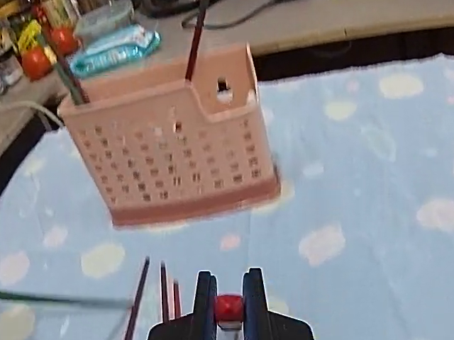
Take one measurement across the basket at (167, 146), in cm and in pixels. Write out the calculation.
Physical size ≈ 15.9 cm
Edges: (151, 66), (187, 219)
Size in pixels = √((187 - 151)² + (219 - 66)²) = 157 px
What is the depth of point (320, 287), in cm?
33.9
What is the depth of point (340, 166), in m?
0.451
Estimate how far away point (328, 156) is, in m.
0.469
